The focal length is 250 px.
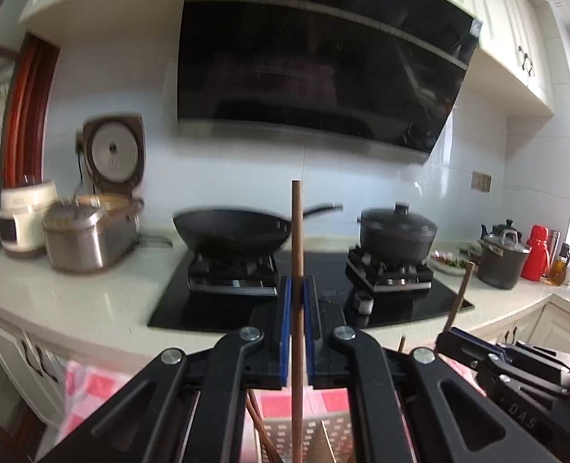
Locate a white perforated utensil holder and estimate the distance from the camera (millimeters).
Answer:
(286,433), 230 millimeters

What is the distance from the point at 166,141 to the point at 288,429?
90.2cm

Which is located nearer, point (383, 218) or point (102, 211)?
point (102, 211)

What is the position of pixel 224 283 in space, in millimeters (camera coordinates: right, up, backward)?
(-143, -124, -587)

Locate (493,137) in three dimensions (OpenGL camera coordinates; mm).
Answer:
(1151, 514, -989)

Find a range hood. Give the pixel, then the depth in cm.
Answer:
[319, 54], 57.8 cm

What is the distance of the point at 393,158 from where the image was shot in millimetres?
915

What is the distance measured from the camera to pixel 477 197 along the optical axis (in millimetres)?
1073

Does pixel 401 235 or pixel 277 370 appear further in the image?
pixel 401 235

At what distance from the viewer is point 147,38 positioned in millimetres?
658

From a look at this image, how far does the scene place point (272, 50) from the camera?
564mm

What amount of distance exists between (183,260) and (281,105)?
0.542 meters

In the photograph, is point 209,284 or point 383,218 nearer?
point 209,284

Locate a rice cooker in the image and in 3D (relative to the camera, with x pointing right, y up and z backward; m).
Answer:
[88, 235], at (-0.492, -0.016, -0.499)

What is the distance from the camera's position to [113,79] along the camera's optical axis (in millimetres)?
688

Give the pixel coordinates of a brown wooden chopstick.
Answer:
(297, 239)

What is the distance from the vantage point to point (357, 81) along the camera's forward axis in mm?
638

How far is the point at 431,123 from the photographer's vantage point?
73.8 centimetres

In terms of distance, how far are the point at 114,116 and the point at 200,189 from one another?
0.417 meters

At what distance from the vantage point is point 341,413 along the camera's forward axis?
0.234 meters

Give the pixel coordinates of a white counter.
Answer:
(72, 301)

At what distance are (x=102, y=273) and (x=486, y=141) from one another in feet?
5.732
